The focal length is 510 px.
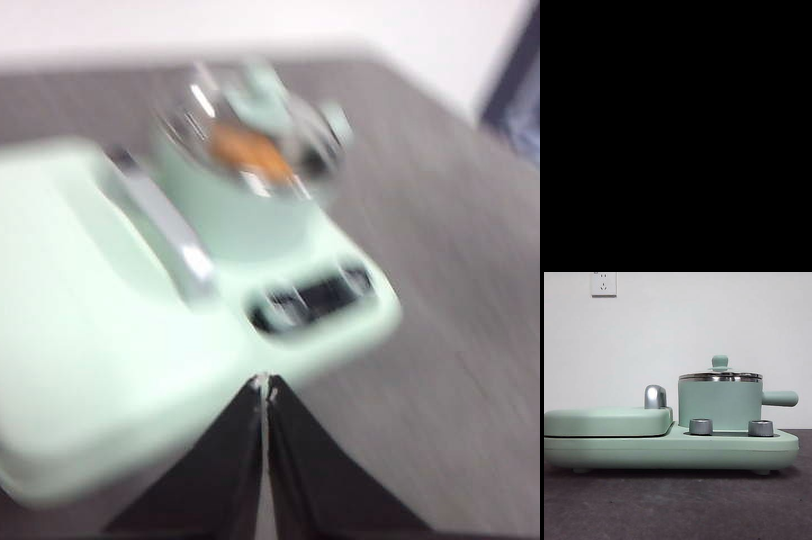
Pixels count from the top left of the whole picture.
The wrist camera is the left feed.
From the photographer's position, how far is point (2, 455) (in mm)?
276

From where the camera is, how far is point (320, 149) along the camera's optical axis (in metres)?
0.46

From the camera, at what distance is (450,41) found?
1.28 meters

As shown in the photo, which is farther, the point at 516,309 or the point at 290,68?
the point at 290,68

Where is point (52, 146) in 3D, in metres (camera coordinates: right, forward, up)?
(-0.247, 0.580, 0.140)

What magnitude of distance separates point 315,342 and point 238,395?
295mm

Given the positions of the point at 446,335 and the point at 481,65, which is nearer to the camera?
the point at 446,335

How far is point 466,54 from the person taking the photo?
1359 millimetres

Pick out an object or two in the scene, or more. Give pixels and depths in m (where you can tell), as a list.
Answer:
- potato [243,152]
- steamer [234,191]: 0.388 m

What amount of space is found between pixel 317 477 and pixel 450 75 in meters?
1.49

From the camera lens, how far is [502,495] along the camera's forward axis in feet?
1.36

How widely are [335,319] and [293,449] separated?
13.37 inches

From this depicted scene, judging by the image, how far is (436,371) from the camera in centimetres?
49.1

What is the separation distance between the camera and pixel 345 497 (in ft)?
0.24

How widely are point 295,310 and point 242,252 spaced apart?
0.07 meters

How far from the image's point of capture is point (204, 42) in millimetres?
847

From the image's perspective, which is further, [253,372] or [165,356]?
[253,372]

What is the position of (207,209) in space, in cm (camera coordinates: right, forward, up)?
(-5.0, 40.6, 4.8)
